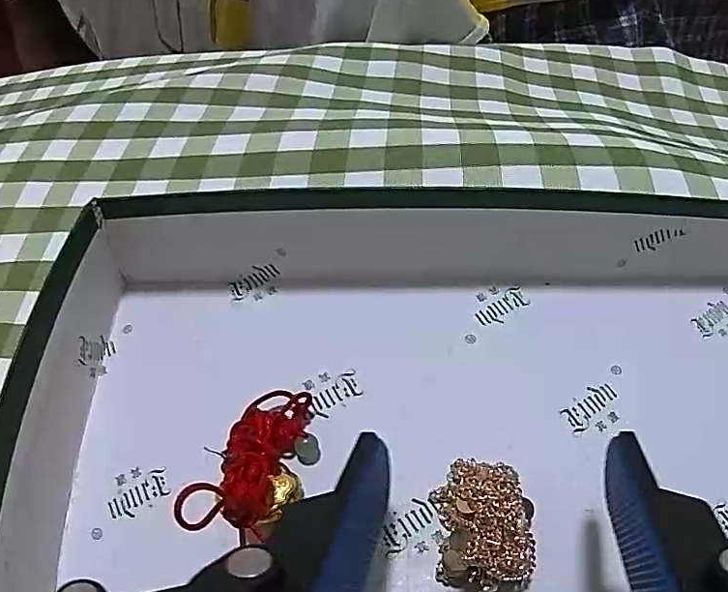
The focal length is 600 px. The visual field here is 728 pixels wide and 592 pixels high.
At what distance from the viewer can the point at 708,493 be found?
0.134m

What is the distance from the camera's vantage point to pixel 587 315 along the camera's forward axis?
175 mm

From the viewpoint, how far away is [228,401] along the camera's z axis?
0.161m

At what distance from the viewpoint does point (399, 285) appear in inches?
7.29

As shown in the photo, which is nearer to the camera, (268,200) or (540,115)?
(268,200)

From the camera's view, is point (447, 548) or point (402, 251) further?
point (402, 251)

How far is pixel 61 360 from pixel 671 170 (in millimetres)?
220

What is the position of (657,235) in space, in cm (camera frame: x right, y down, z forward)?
(9.1, -1.9, 16.9)

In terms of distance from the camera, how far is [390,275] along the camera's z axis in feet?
0.601

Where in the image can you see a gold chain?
[484, 534]

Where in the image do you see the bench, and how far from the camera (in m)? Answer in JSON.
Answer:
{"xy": [402, 133], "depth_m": 0.235}

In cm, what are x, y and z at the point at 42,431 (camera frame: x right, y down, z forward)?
(-8.5, 3.4, 13.6)

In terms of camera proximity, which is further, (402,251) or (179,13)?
(179,13)

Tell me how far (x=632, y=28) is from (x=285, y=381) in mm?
439

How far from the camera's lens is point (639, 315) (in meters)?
0.174

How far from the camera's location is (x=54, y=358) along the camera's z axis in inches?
5.75

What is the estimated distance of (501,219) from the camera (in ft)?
0.554

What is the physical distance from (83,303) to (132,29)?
750 millimetres

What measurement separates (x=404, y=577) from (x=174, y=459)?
0.067 meters
